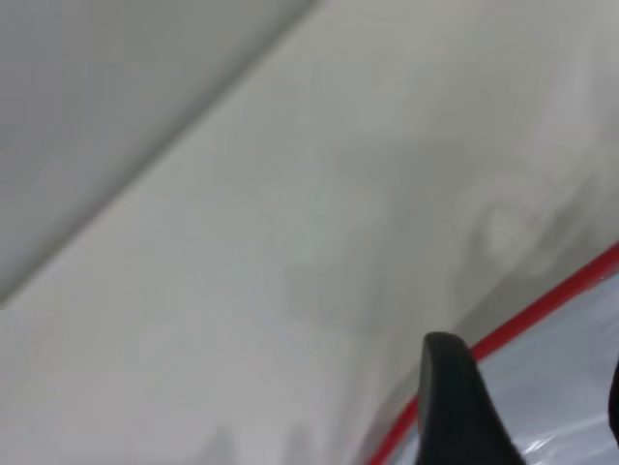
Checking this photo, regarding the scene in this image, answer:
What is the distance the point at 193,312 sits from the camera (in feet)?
1.02

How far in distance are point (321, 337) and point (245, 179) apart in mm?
100

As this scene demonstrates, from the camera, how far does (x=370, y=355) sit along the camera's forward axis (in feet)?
1.07

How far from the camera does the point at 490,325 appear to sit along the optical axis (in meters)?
0.34

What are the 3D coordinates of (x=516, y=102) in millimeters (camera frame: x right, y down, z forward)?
(134, -92, 399)

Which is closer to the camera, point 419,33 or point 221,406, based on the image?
point 221,406

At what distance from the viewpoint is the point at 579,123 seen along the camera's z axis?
1.328 ft

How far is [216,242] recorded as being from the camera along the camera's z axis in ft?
1.07

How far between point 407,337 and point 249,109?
0.535 ft

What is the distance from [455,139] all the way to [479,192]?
37 millimetres

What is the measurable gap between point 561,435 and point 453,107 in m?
0.21

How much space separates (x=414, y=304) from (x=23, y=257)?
217 mm

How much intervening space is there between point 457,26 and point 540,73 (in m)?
0.07

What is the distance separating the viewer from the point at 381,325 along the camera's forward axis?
1.090 ft

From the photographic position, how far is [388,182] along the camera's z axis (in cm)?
35.8

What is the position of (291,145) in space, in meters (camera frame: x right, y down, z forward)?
(-0.015, -0.056, 0.354)

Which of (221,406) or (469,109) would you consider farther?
(469,109)

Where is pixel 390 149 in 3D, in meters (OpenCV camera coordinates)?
(0.046, -0.055, 0.365)

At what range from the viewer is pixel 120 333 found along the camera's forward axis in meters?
0.30

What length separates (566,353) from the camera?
354 mm
